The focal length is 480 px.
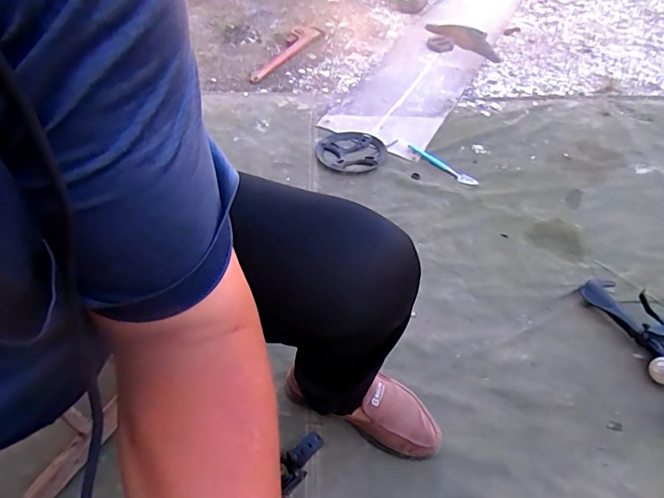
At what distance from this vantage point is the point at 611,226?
3.584ft

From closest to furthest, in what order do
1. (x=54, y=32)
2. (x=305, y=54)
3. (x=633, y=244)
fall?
(x=54, y=32) < (x=633, y=244) < (x=305, y=54)

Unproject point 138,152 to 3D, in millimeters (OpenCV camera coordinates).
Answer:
(-79, -39, 195)

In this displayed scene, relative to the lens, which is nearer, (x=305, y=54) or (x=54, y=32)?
(x=54, y=32)

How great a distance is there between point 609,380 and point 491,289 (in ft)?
0.834

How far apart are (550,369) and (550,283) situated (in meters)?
0.195

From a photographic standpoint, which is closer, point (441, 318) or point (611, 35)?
point (441, 318)

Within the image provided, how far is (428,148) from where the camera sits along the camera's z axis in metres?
1.253

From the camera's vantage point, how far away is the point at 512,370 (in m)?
0.853

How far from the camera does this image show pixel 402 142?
1.286 m

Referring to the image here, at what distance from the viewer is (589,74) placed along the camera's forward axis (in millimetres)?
1557

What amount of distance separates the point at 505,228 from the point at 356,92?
25.91 inches

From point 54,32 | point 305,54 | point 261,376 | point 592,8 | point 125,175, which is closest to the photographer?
point 54,32

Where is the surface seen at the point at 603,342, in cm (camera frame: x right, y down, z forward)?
(50.0, 17.2, 88.4)

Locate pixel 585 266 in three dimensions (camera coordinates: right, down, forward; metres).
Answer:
(0.530, 0.036, 1.003)

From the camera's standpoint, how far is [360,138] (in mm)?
1281

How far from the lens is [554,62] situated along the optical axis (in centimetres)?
160.6

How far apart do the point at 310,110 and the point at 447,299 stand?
73.9 centimetres

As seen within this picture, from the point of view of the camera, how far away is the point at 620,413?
0.799m

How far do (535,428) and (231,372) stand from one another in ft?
2.211

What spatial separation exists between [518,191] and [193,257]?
105.8 centimetres

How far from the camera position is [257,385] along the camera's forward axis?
0.287 m

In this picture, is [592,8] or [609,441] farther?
[592,8]
